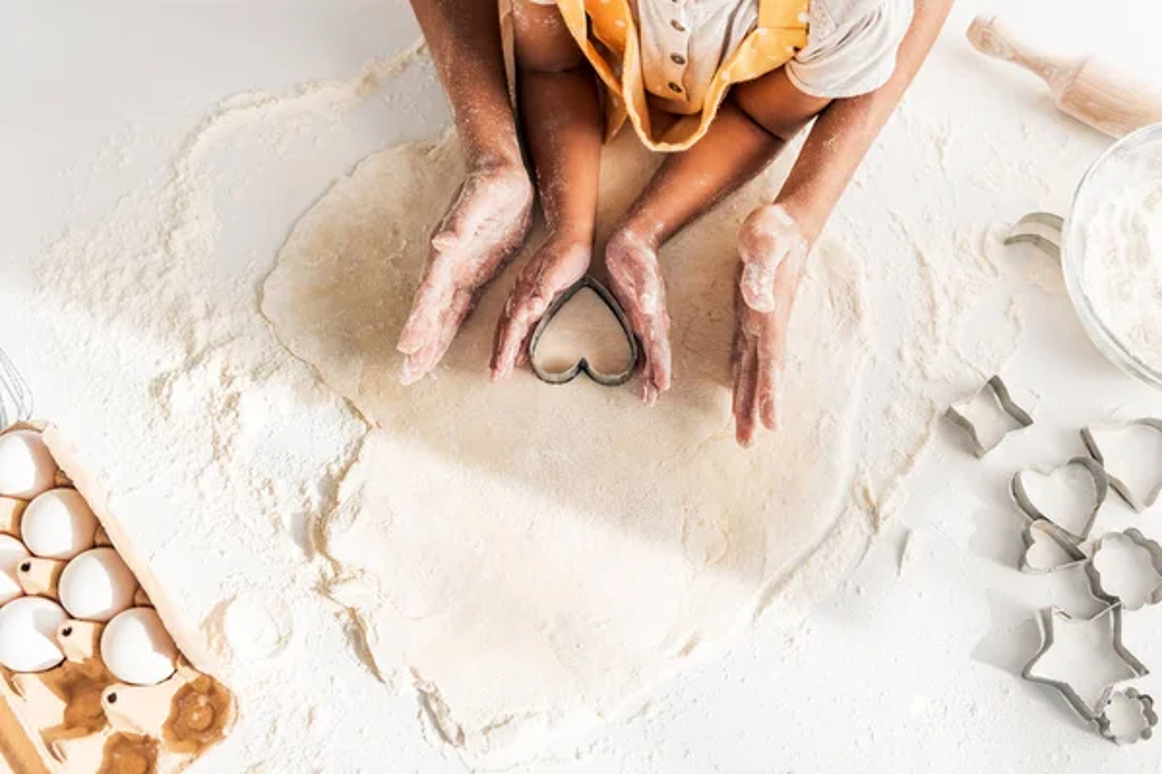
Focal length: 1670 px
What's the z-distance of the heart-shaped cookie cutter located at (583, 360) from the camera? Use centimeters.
Roughly 105.7 centimeters from the viewpoint.
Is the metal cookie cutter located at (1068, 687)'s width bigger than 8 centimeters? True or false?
false
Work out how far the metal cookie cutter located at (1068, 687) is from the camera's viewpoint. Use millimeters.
Its depth is about 1029 millimeters.
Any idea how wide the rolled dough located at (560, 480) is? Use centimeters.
39.6 centimeters
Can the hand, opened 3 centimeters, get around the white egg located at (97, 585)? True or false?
false
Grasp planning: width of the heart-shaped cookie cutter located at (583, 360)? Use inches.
Something like 2.6 inches.
